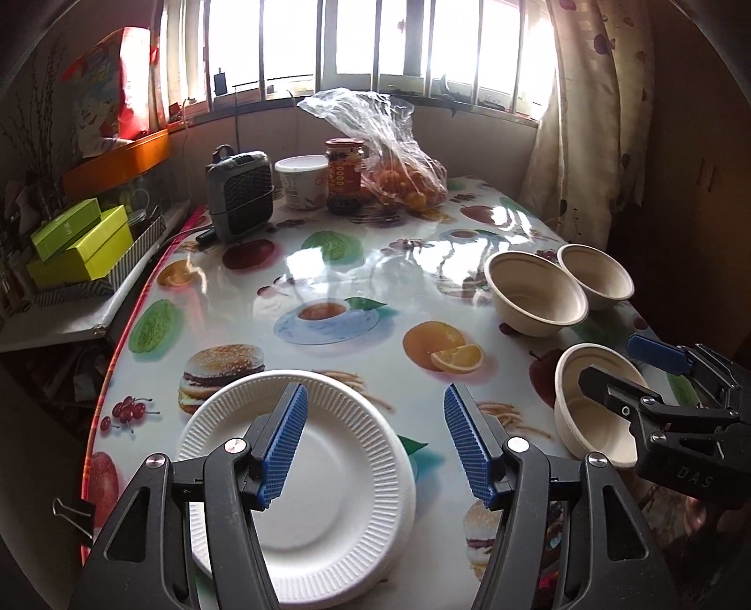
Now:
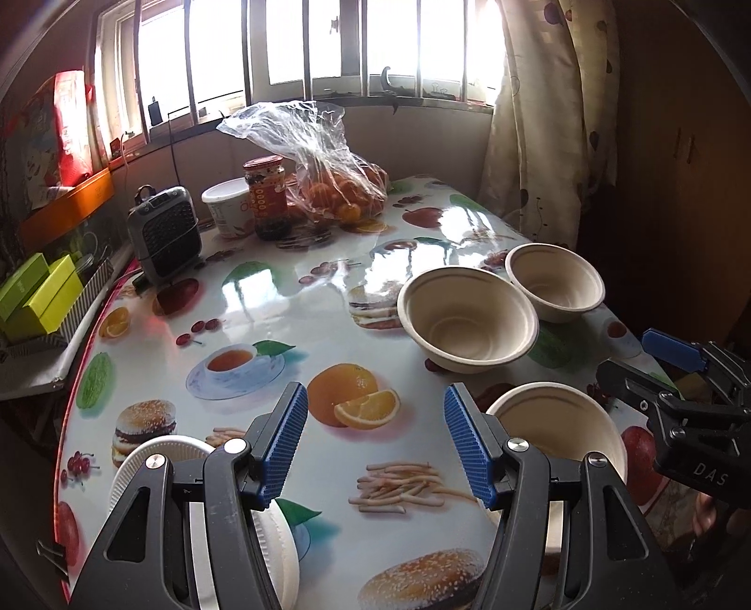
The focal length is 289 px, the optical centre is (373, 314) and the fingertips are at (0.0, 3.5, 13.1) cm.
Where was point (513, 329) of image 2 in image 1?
[567, 306]
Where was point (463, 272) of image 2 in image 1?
[527, 258]
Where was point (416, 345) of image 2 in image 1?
[493, 311]
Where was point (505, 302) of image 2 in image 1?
[560, 285]
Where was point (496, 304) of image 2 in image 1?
[553, 286]
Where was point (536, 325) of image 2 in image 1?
[586, 304]
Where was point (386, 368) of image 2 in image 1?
[470, 327]
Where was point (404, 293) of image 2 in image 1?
[488, 266]
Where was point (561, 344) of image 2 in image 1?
[600, 327]
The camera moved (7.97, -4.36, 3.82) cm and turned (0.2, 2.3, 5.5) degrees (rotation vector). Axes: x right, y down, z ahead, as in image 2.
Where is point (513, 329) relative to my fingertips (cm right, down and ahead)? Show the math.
In image 1: (567, 306)
Lens distortion: too large to triangulate
Depth by eye: about 25.3 cm
Right of the camera: about 13.4 cm
Down from the camera: about 1.4 cm
Offset = (right, down, depth) - fingertips = (13.4, 1.4, 25.3) - (0.0, 3.5, 13.1) = (13.4, -2.1, 12.2) cm
Between the fingers? no
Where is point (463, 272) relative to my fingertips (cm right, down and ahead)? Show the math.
In image 1: (527, 258)
Lens distortion: too large to triangulate
Depth by eye: about 29.1 cm
Right of the camera: about 9.4 cm
Down from the camera: about -4.4 cm
Offset = (right, down, depth) - fingertips = (9.4, -4.4, 29.1) - (0.0, 3.5, 13.1) = (9.4, -7.9, 16.0) cm
Between the fingers? no
